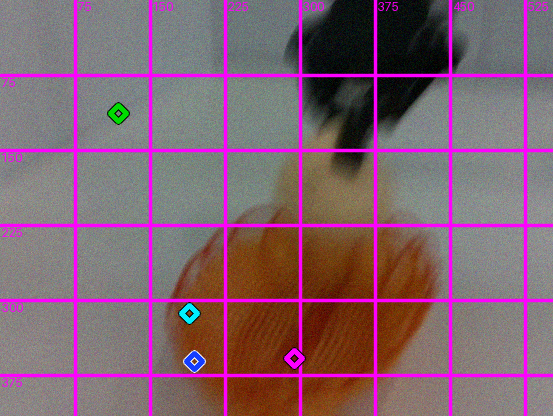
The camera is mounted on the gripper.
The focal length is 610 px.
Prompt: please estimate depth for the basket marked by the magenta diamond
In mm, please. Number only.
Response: 326

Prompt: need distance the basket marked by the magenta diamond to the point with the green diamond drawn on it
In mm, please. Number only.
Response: 482

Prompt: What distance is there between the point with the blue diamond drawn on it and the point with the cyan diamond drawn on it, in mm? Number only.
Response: 48

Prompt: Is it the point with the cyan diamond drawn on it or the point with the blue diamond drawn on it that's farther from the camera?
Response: point with the cyan diamond drawn on it

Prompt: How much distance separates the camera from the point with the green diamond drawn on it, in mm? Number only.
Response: 722

